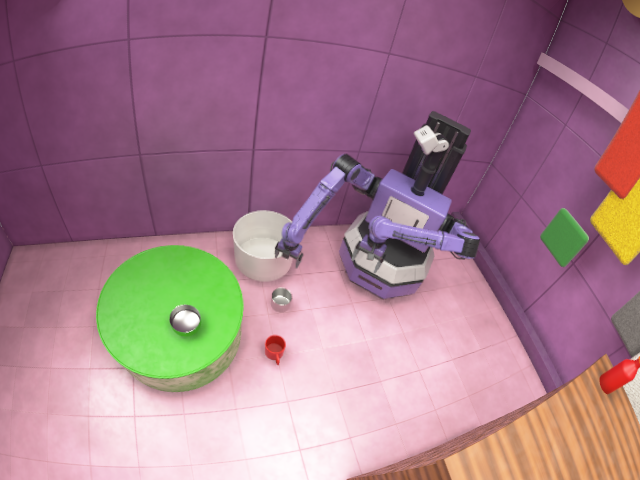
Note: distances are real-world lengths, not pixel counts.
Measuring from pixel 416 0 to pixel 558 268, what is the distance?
5.224 ft

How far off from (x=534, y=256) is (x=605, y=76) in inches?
45.13

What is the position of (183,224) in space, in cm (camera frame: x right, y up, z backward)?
(-76.3, 8.7, -170.5)

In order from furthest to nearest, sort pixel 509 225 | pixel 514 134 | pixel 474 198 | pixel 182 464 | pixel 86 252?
pixel 474 198 > pixel 509 225 > pixel 514 134 > pixel 86 252 > pixel 182 464

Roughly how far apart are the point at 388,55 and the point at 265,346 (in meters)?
1.394

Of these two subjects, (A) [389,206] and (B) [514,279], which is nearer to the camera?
(A) [389,206]

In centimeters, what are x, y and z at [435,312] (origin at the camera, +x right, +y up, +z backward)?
(65.2, -41.0, -172.4)

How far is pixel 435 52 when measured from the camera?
1.300m

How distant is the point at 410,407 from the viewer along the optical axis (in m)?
1.318

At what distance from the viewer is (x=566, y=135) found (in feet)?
4.523

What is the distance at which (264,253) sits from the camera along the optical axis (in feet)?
5.830

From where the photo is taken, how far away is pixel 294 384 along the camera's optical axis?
131.2 cm

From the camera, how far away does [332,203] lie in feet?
6.228

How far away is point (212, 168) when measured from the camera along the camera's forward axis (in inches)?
58.94

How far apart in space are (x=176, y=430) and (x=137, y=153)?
48.04 inches

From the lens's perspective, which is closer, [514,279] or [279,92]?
[279,92]

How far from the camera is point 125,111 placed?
3.733 ft

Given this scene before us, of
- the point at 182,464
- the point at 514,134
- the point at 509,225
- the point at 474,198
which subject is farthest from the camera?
the point at 474,198

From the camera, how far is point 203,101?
1.230 metres

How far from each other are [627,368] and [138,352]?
1.616m

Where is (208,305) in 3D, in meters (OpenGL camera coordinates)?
(-0.455, -0.268, -1.255)

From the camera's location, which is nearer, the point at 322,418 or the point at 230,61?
the point at 230,61

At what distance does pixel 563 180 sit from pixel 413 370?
133.2cm
